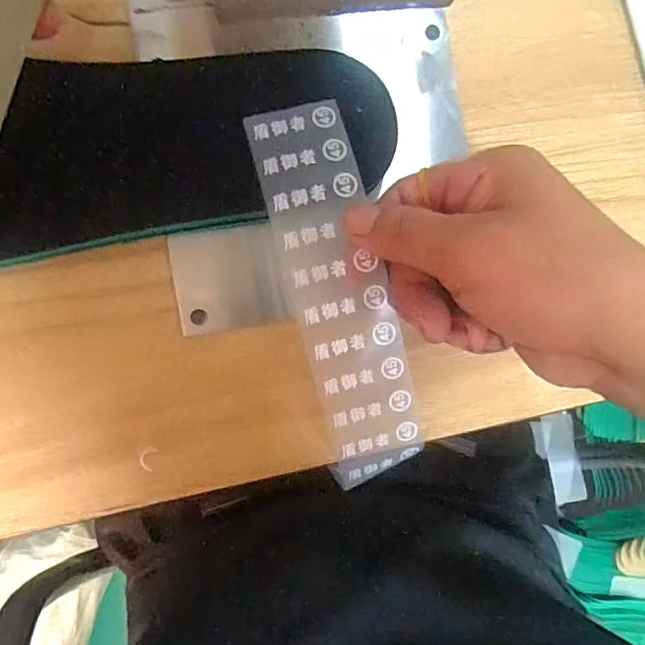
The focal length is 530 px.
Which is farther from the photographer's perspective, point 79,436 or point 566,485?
point 566,485

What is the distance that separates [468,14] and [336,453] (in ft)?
0.720

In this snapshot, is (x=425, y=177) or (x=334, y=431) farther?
(x=334, y=431)

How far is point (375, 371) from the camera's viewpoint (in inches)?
9.08

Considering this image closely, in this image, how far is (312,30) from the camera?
242 millimetres

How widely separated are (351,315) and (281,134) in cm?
8.3

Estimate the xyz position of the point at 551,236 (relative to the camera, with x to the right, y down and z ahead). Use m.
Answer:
(0.072, -0.027, 0.165)

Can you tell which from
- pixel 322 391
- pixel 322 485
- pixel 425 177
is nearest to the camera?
pixel 425 177

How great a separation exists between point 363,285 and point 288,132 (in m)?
0.073

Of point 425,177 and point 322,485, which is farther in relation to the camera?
point 322,485

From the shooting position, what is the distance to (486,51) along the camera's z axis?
0.258 meters

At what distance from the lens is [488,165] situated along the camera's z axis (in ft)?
0.622

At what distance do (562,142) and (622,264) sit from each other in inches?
4.82

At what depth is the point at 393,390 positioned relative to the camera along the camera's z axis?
0.234 m

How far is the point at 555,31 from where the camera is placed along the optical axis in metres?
0.261

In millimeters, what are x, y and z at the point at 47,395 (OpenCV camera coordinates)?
(-117, 31, 224)

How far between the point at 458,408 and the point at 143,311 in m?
0.152

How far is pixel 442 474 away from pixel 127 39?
351 millimetres

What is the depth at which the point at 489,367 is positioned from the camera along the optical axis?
0.257m

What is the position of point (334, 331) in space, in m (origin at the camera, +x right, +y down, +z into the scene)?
(0.005, 0.004, 0.224)

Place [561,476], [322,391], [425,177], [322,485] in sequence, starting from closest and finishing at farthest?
[425,177], [322,391], [322,485], [561,476]

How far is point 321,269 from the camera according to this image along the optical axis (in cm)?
21.9

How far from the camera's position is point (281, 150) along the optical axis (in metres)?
0.222
